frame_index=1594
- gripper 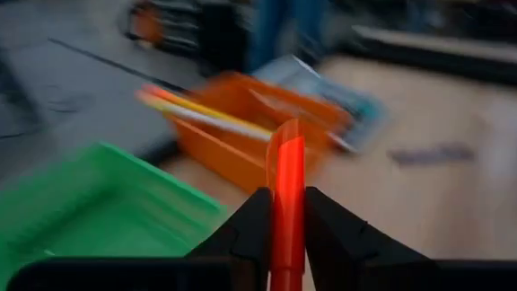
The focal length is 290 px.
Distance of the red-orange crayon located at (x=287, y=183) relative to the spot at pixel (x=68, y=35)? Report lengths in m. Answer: 4.74 m.
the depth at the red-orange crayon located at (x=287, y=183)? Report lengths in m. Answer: 0.10 m.
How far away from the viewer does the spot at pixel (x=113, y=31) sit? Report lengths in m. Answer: 4.00 m.
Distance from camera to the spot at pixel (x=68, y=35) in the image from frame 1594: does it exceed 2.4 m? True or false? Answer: True.
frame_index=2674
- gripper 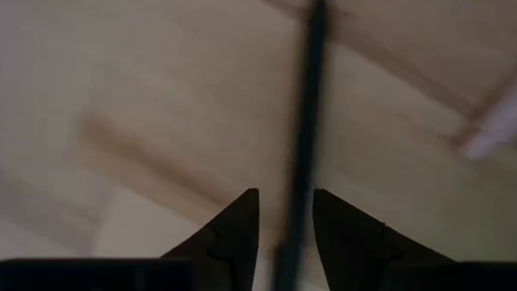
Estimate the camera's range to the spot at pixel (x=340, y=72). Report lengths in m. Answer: 0.11 m.
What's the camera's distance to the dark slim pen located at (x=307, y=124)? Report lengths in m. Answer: 0.11 m.
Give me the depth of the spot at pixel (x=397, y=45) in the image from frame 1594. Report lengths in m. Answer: 0.52 m.
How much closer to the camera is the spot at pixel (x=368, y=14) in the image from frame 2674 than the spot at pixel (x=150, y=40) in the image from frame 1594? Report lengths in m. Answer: 3.32 m.
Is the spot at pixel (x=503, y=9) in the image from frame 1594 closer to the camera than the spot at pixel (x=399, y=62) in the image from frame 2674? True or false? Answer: False.
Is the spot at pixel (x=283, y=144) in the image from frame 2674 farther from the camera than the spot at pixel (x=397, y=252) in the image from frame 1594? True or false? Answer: True.
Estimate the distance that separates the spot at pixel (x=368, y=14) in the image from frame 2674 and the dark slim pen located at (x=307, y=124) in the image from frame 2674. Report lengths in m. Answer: 0.04 m.
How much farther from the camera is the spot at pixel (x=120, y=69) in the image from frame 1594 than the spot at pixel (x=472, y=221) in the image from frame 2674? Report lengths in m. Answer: 2.78 m.
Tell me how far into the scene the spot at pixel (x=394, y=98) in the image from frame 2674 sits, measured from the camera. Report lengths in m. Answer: 0.11 m.
